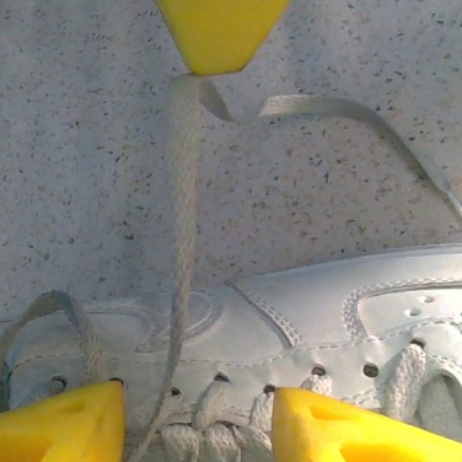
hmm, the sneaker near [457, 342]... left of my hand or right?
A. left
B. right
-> B
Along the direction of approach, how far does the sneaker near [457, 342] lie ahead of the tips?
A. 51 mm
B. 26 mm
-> B
